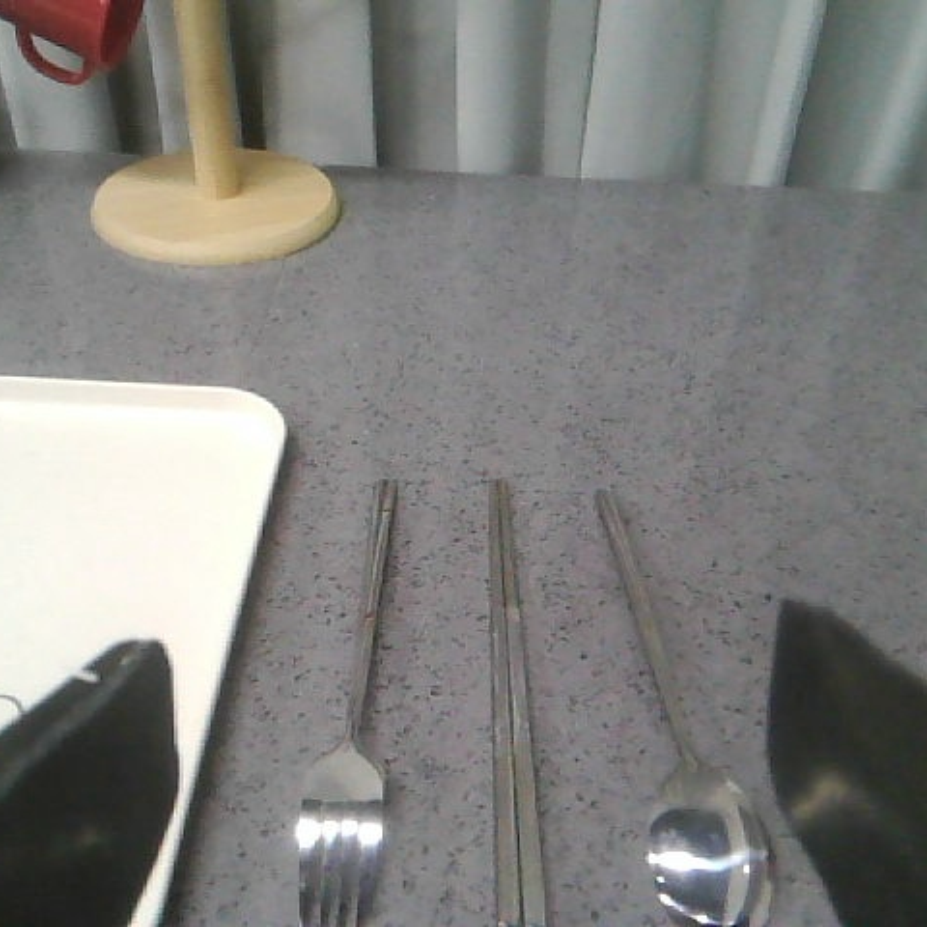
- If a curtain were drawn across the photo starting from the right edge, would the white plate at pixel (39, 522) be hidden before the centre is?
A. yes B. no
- B
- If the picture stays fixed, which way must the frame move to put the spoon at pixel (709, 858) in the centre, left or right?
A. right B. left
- A
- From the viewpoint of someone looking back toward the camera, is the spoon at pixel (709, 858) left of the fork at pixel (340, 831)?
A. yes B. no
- A
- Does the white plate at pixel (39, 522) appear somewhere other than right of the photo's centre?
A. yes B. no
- A
